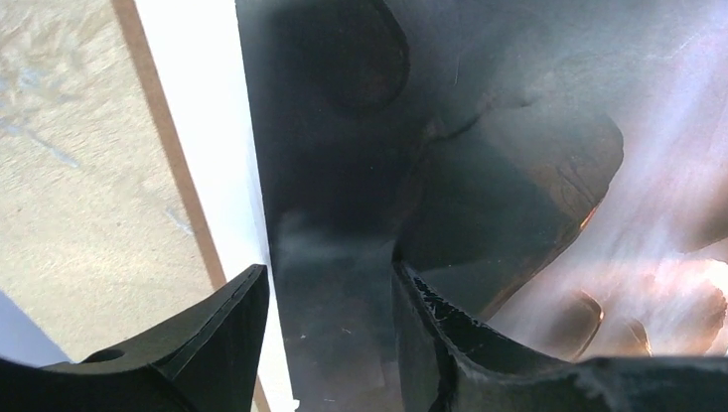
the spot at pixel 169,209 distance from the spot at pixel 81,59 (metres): 0.054
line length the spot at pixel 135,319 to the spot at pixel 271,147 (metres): 0.117
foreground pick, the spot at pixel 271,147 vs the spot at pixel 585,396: spot at pixel 585,396
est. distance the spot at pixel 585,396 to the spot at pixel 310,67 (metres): 0.099
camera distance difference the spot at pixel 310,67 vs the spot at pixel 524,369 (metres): 0.072
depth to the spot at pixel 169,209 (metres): 0.149
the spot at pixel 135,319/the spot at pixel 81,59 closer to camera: spot at pixel 81,59
